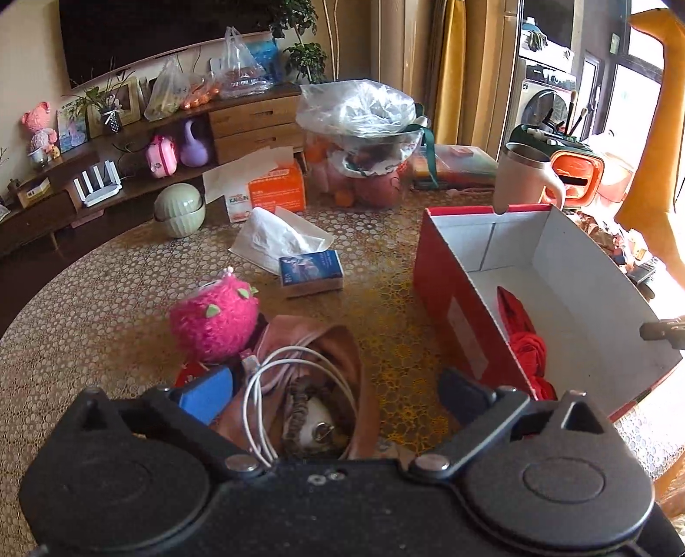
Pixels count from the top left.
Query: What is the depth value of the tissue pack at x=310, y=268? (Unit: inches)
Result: 15.4
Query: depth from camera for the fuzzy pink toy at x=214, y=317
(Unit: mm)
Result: 274
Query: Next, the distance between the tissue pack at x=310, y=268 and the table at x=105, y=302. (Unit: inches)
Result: 12.5
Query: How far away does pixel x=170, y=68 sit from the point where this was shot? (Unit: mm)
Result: 1109
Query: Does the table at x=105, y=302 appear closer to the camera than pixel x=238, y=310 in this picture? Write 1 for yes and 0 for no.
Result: 0
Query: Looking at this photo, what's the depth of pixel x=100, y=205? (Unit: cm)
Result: 133.0
